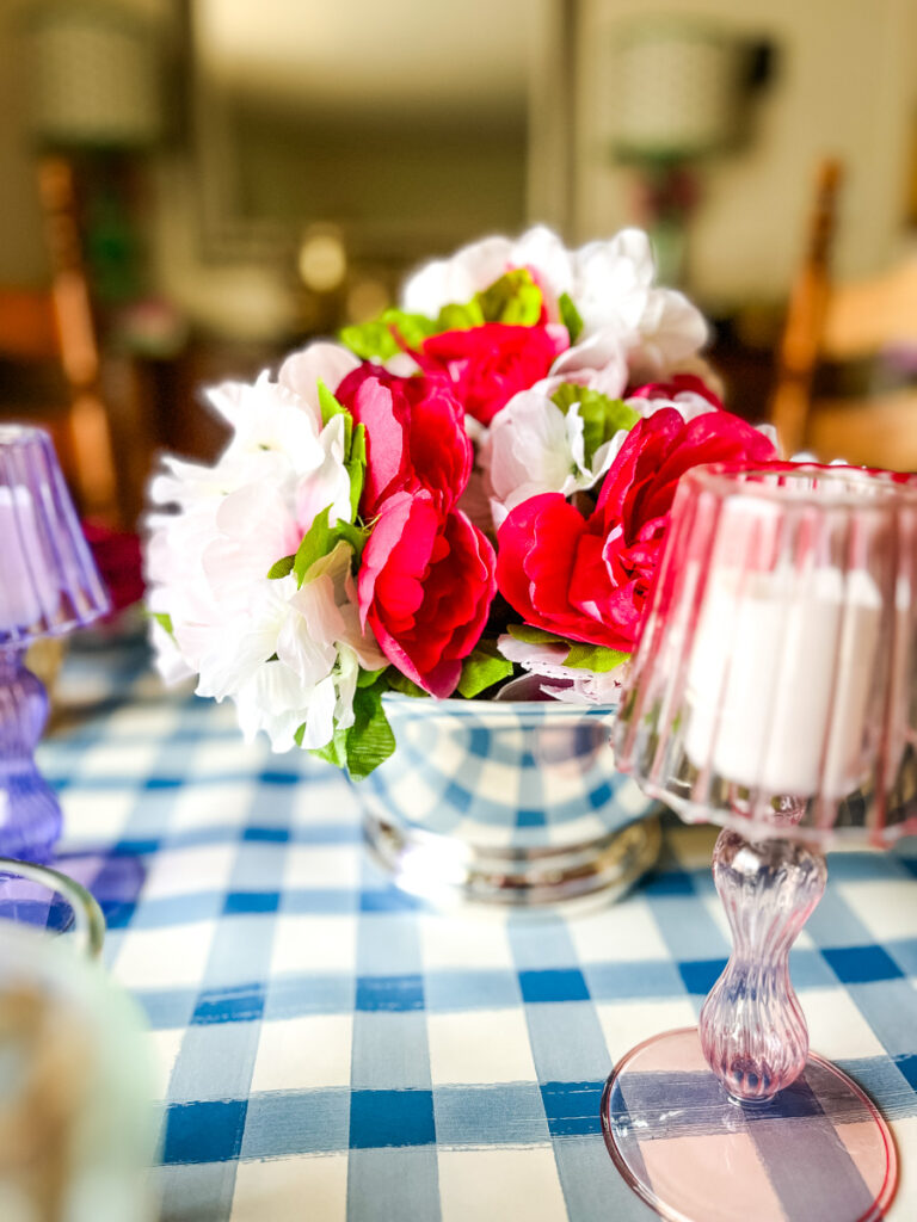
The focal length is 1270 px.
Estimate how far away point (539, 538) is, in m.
0.536
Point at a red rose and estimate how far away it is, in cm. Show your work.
Location: (616, 532)
Edge pixels: (523, 618), (728, 413)
Size in the image = √((728 − 523)² + (618 − 413)²) = 290 px
True size ≈ 12.4 cm
Depth = focal length × true size / size in the image = 1270 × 12.4 / 290 = 54.3 cm
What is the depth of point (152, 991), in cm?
59.1
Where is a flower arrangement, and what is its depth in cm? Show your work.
Location: (441, 497)
Edge pixels: (166, 677), (700, 320)
Size in the image = √((700 − 166)² + (677 − 320)²) = 642 px
True size ≈ 28.1 cm
Depth = focal length × true size / size in the image = 1270 × 28.1 / 642 = 55.6 cm
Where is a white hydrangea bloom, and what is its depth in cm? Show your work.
Location: (242, 547)
Edge pixels: (264, 374), (271, 745)
Size in the image = √((271 − 264)² + (745 − 374)²) = 371 px
True size ≈ 16.1 cm
Depth = focal length × true size / size in the image = 1270 × 16.1 / 371 = 55.1 cm
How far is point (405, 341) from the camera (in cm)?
66.4
